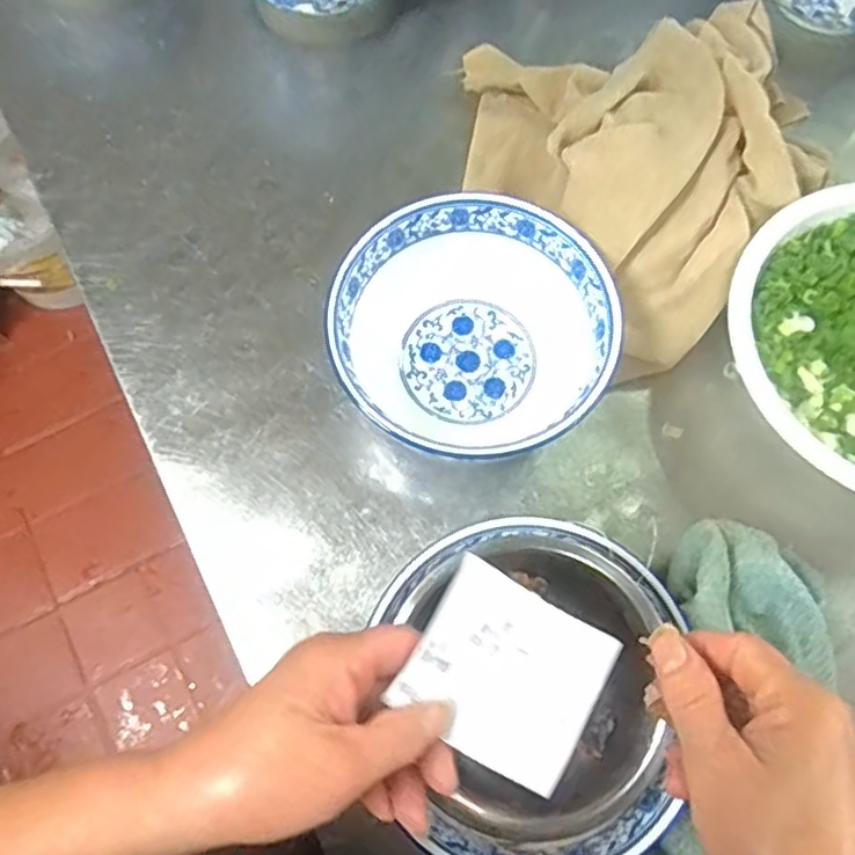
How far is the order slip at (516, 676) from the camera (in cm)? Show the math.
Edge pixels: (426, 628), (588, 723)
True size: about 7.8 cm
Size in pixels = sqrt((588 - 426)^2 + (723 - 628)^2) = 188 px
Focal length: about 740 px
Distance from the camera = focal length * true size / size in pixels = 740 * 7.8 / 188 = 30.7 cm
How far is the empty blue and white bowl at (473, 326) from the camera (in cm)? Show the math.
Edge pixels: (325, 326), (622, 326)
True size: about 19.2 cm
Size in pixels = 622 - 325 = 297 px
Distance from the camera = focal length * true size / size in pixels = 740 * 19.2 / 297 = 47.8 cm
